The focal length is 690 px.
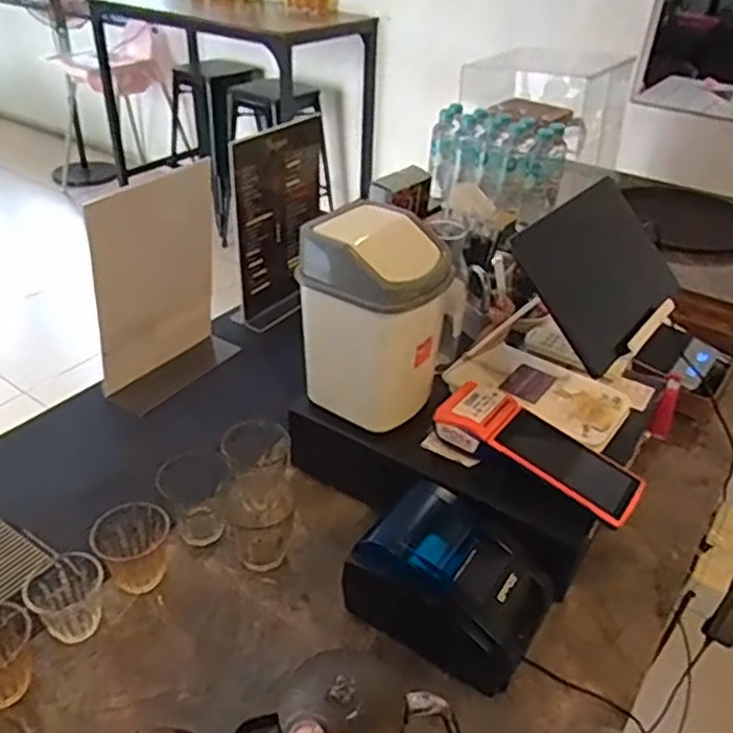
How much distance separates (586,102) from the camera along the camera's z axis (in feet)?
5.07

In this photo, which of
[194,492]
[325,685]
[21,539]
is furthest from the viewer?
[194,492]

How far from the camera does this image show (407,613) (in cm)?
65.2

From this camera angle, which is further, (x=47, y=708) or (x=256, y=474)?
(x=256, y=474)

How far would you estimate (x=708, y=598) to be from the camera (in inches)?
31.08

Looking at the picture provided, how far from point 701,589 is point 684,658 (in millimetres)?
610

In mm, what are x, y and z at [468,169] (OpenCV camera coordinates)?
(221, -427, 1499)

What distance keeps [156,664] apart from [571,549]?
0.42 m

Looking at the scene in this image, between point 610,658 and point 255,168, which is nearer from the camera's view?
point 610,658

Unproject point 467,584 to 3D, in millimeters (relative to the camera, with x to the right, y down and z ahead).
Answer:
(93, 202, 639)

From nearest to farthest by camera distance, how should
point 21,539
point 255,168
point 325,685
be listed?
point 325,685 → point 21,539 → point 255,168

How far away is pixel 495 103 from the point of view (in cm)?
173.4

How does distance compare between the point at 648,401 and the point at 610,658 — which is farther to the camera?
the point at 648,401

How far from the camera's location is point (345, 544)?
0.83 m

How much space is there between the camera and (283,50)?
97.85 inches

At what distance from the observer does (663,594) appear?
0.77 m

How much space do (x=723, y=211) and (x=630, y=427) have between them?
109.4 cm

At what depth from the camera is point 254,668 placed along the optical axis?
658 mm

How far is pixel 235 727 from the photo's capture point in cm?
59.4

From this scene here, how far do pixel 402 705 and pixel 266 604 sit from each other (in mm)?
252

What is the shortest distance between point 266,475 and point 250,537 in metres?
0.08

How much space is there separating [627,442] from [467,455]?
0.22m

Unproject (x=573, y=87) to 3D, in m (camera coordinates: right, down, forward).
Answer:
(0.454, -0.612, 1.513)
